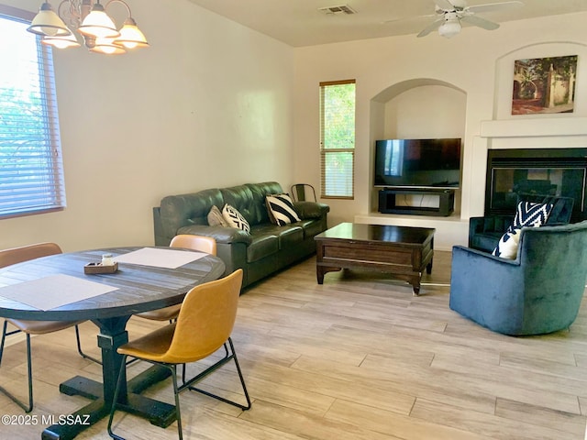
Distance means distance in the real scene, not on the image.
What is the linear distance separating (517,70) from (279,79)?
3153mm

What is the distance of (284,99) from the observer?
21.5ft

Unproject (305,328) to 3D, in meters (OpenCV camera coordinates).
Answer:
(0.10, 0.84, 3.37)

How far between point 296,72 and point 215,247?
15.3 feet

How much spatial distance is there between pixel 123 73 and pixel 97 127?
0.58 metres

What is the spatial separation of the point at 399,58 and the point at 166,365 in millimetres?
5385

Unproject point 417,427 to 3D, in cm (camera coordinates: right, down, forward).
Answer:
(62, 103, 216)

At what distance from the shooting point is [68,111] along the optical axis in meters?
3.41

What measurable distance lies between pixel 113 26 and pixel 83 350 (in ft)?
6.96

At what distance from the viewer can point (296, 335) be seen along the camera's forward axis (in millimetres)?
3234

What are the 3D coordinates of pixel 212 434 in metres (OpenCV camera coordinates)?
(-0.39, 1.04, 2.11)

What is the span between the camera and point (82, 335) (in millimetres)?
3277

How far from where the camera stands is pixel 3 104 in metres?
3.03

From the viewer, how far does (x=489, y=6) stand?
11.8 ft

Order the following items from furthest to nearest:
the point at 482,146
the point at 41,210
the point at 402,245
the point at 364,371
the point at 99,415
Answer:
1. the point at 482,146
2. the point at 402,245
3. the point at 41,210
4. the point at 364,371
5. the point at 99,415

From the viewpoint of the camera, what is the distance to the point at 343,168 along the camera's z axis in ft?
21.9

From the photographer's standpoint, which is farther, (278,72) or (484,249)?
(278,72)

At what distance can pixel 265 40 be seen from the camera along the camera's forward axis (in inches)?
233

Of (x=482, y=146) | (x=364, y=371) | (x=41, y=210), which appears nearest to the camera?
(x=364, y=371)

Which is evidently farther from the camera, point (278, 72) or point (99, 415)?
point (278, 72)

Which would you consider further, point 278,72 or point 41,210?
point 278,72

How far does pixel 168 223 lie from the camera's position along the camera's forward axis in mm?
4164

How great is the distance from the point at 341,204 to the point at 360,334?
12.0 ft
